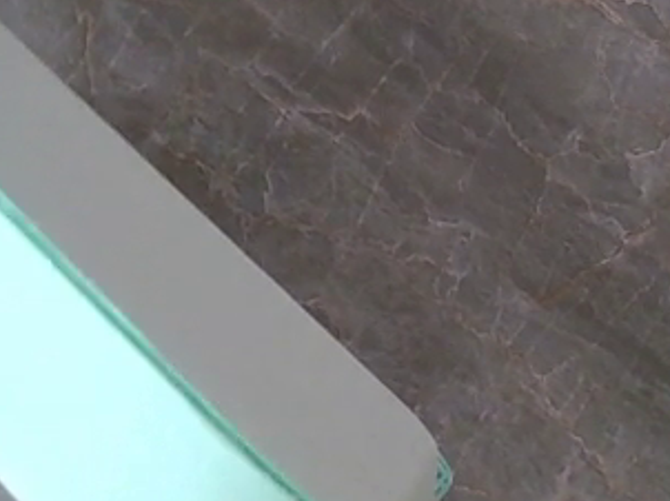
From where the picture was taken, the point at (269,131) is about 263 mm away.
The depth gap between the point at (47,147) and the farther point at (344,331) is 137 mm.
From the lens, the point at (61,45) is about 277 mm away.
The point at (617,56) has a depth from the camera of 261 mm.
